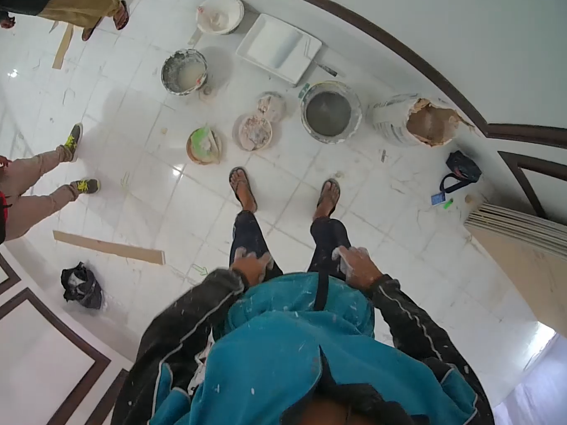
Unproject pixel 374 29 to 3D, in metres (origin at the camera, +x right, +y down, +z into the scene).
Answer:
(0.355, -0.661, 0.718)

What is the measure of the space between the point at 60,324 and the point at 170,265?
99.8 centimetres

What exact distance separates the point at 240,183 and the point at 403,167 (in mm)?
896

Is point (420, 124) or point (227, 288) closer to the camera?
point (227, 288)

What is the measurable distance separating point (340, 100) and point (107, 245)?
1.755m

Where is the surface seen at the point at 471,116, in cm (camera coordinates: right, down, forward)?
(79.5, -38.7, 79.6)

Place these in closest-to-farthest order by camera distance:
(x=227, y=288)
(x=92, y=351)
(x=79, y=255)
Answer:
(x=227, y=288), (x=92, y=351), (x=79, y=255)

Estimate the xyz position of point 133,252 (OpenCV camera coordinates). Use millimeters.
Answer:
(-976, 267, 1459)

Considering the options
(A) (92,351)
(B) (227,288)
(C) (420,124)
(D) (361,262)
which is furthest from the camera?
(A) (92,351)

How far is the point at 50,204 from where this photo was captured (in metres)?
0.935

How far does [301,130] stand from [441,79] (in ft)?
2.434

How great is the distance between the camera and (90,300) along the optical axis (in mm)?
1454

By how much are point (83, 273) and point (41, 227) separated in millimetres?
600

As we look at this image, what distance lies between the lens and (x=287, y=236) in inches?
55.89

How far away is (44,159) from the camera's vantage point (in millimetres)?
938

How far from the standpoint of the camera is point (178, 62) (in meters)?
1.032

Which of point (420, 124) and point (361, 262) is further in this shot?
point (420, 124)

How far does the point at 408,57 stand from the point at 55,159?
1.877 m

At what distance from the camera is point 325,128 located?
3.699 feet

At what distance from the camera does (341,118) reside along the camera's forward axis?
120.9 cm

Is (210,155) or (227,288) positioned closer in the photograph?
(227,288)

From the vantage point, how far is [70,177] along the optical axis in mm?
1307

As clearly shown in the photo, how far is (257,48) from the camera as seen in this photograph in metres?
1.102
